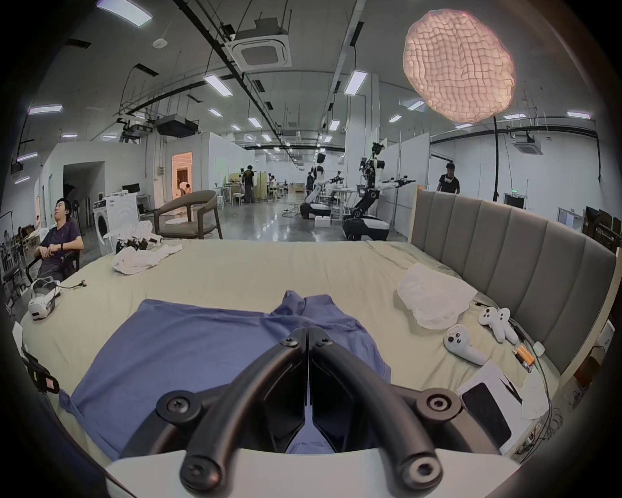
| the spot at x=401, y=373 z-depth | 11.2 inches |
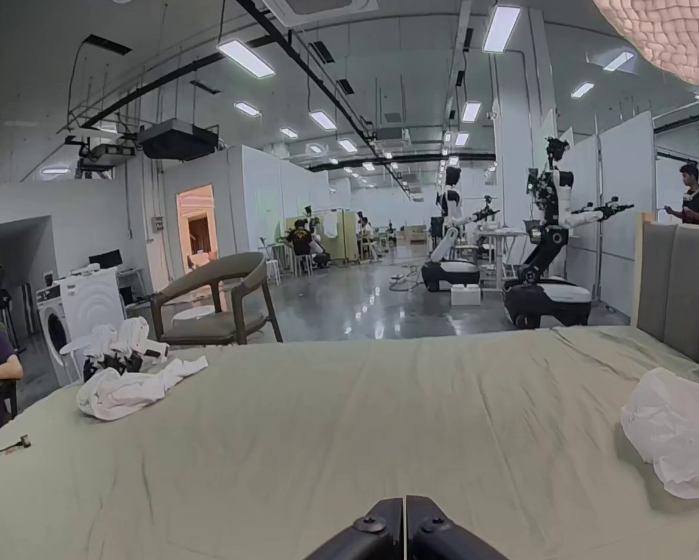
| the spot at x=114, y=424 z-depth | 25.4 inches |
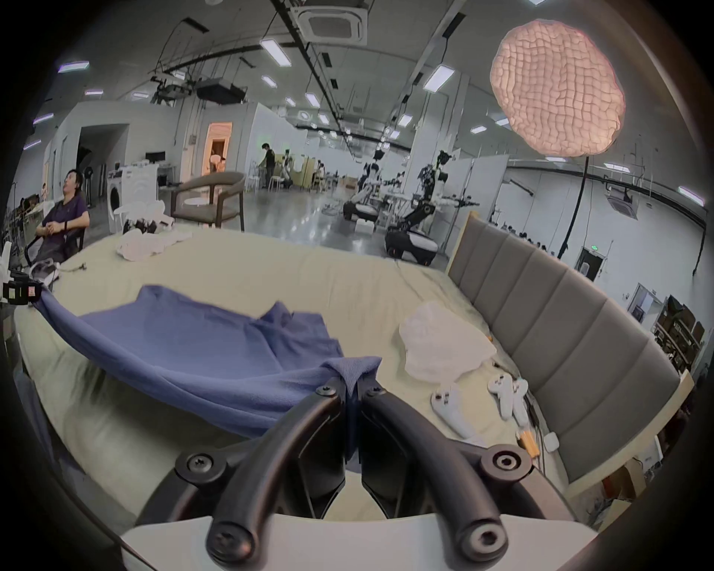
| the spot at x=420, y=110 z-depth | 187.2 inches |
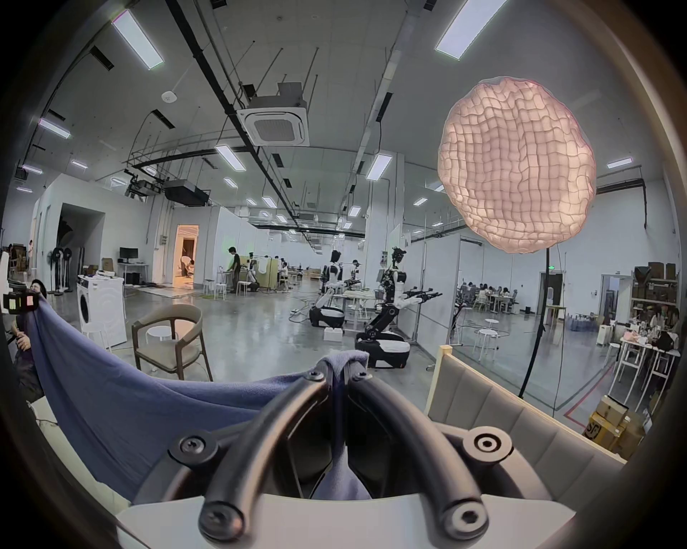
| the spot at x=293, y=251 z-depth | 287.0 inches |
